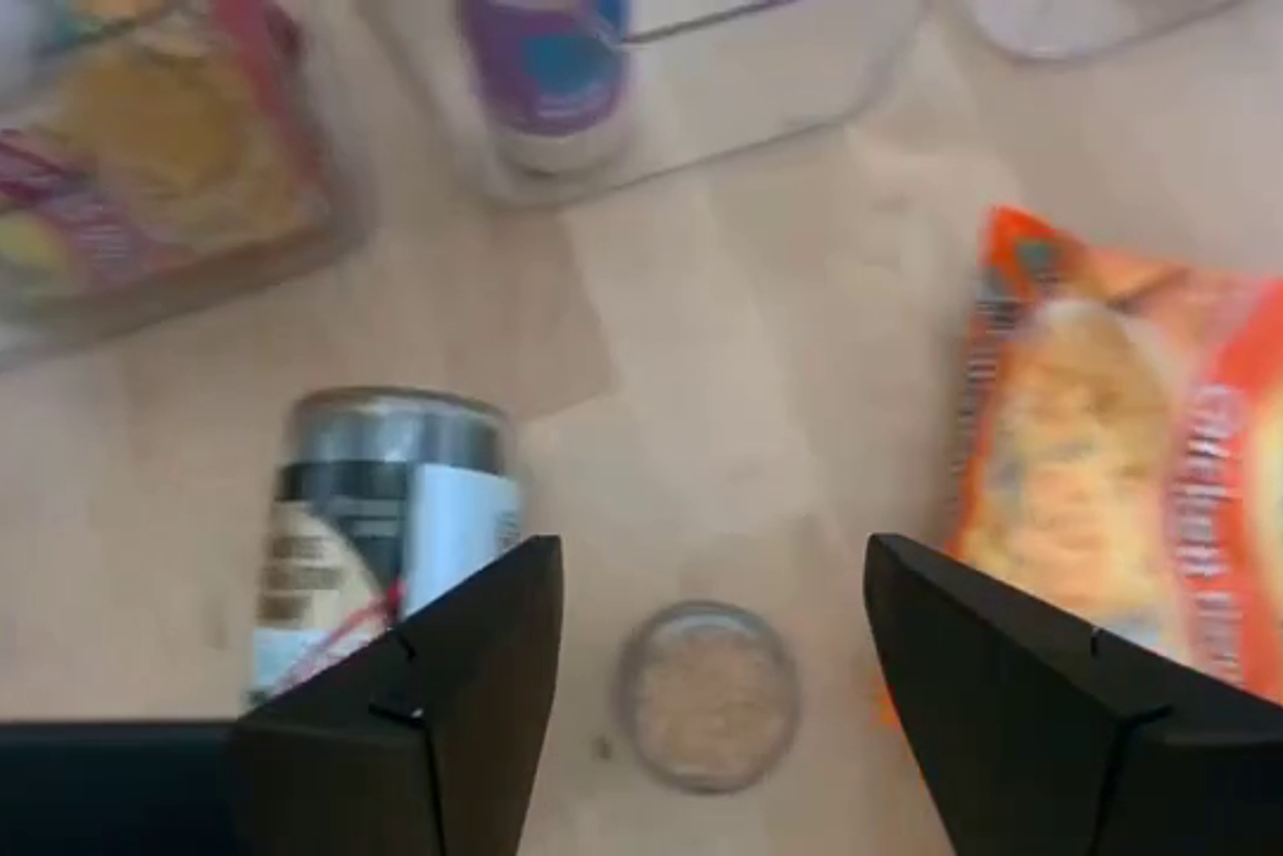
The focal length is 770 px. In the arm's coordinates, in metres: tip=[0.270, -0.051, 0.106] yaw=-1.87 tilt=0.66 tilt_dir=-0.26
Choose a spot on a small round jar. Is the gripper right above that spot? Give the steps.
Small round jar: at (706, 693)
Spot straight below the gripper: (688, 614)
Error right in the image: about 0.004 m
Error up in the image: about -0.020 m
Image right, in the arm's axes = (cos(yaw), sin(yaw)) = (cos(-1.87), sin(-1.87)) = (-0.295, -0.956)
Image up, in the arm's axes = (-sin(yaw), cos(yaw)) = (0.956, -0.295)
Move = error right * image right + error up * image up = 0.004 * (-0.295, -0.956) + (-0.020) * (0.956, -0.295) = (-0.020, 0.002) m
New position = tip + move = (0.270, -0.051) + (-0.020, 0.002) = (0.250, -0.049) m
Distance to move = sqrt((-0.020)^2 + 0.002^2) = 0.02010 m
Lined up (within 0.02 m)? 0.02010 >= 0.02, so no
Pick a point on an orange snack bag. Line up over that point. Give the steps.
Orange snack bag: at (1182, 479)
Spot straight below the gripper: (688, 614)
Error right in the image: about 0.111 m
Error up in the image: about 0.027 m
Image right, in the arm's axes = (cos(yaw), sin(yaw)) = (cos(-1.87), sin(-1.87)) = (-0.295, -0.956)
Image up, in the arm's axes = (-sin(yaw), cos(yaw)) = (0.956, -0.295)
Move = error right * image right + error up * image up = 0.111 * (-0.295, -0.956) + 0.027 * (0.956, -0.295) = (-0.007, -0.114) m
New position = tip + move = (0.270, -0.051) + (-0.007, -0.114) = (0.263, -0.165) m
Distance to move = sqrt((-0.007)^2 + (-0.114)^2) = 0.114 m
Lined up already (within 0.02 m)? 0.114 >= 0.02, so no
